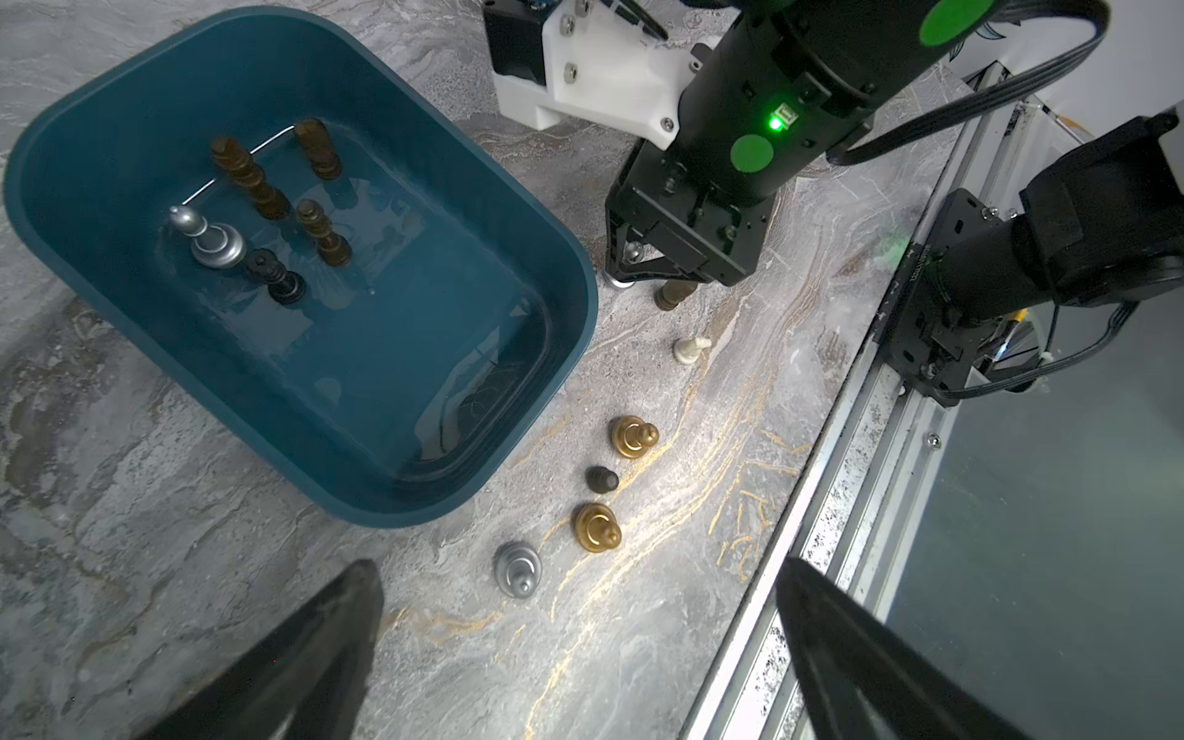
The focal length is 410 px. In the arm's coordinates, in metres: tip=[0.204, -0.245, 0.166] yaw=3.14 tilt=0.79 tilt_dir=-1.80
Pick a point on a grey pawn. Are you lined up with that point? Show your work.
Grey pawn: pixel (515, 563)
Going straight down, the gripper lands at: (525, 524)
Error right in the image ≈ -0.006 m
Error up in the image ≈ -0.018 m
Image right, in the arm's axes = (cos(yaw), sin(yaw)) = (cos(3.14), sin(3.14)) = (-1.000, 0.002)
Image up, in the arm's axes = (-sin(yaw), cos(yaw)) = (-0.002, -1.000)
Move = error right · image right + error up · image up = -0.006 · (-1.000, 0.002) + (-0.018) · (-0.002, -1.000) = (0.006, 0.018) m
New position = tip + move = (0.204, -0.245) + (0.006, 0.018) = (0.210, -0.227) m
Distance to move = √(0.006² + 0.018²) = 0.019 m
Lined up (within 0.02 m)? 0.019 < 0.02, so yes
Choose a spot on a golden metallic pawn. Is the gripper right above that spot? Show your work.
Golden metallic pawn: pixel (635, 435)
Going straight down, the gripper lands at: (525, 524)
Error right in the image ≈ 0.058 m
Error up in the image ≈ 0.045 m
Image right, in the arm's axes = (cos(yaw), sin(yaw)) = (cos(3.14), sin(3.14)) = (-1.000, 0.002)
Image up, in the arm's axes = (-sin(yaw), cos(yaw)) = (-0.002, -1.000)
Move = error right · image right + error up · image up = 0.058 · (-1.000, 0.002) + 0.045 · (-0.002, -1.000) = (-0.058, -0.045) m
New position = tip + move = (0.204, -0.245) + (-0.058, -0.045) = (0.146, -0.290) m
Distance to move = √((-0.058)² + (-0.045)²) = 0.073 m
Lined up (within 0.02 m)? 0.073 ≥ 0.02, so no
